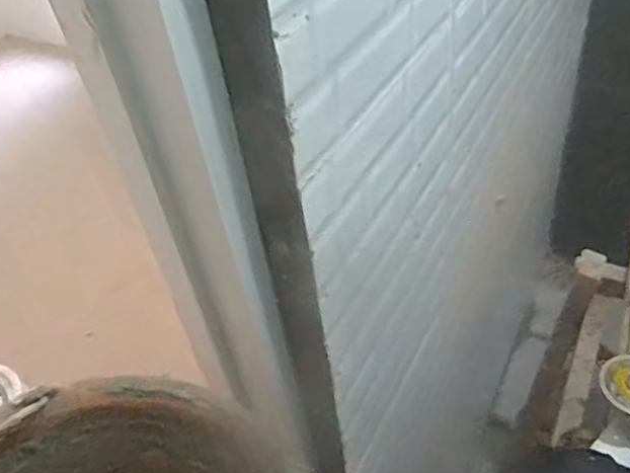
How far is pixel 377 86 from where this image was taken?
0.574 metres

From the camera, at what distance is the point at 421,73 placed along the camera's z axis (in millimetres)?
664

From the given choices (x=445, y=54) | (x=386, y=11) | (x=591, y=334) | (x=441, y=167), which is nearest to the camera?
(x=386, y=11)

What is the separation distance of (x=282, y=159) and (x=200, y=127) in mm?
64

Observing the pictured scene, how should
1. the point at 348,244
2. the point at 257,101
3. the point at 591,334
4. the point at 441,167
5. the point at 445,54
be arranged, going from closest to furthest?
1. the point at 257,101
2. the point at 348,244
3. the point at 445,54
4. the point at 441,167
5. the point at 591,334

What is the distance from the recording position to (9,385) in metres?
1.807

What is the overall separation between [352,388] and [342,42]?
0.411 metres

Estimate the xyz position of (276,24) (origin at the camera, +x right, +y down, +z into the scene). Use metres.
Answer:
(-0.023, -0.135, 0.421)

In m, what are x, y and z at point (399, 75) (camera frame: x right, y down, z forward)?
(0.081, -0.154, 0.612)

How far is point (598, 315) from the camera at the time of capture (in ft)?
3.738

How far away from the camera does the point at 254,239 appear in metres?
0.552

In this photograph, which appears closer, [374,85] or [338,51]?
[338,51]

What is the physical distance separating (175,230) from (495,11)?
21.89 inches

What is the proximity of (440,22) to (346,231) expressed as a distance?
0.833 feet

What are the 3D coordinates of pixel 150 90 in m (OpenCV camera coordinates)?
(-0.105, -0.095, 0.446)

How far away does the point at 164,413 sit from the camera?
50.7 centimetres

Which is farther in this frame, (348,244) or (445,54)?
(445,54)

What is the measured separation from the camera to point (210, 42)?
432mm

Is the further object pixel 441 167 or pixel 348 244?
pixel 441 167

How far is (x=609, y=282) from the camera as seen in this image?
1.131m

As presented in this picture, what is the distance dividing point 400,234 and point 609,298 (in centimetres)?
60.3

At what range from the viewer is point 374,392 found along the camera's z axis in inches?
32.96

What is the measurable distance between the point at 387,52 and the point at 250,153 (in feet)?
0.557
